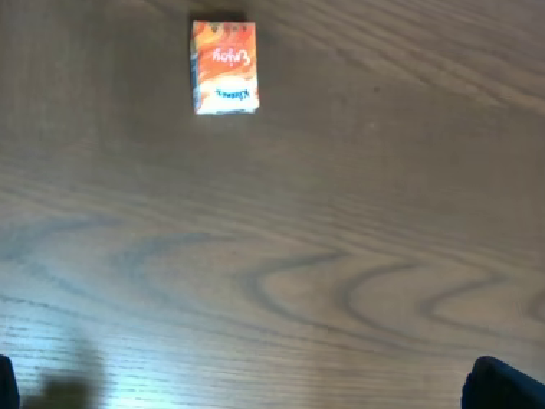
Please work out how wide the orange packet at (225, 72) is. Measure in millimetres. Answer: 53
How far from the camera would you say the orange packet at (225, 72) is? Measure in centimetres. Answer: 38.9
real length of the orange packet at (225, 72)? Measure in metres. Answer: 0.076
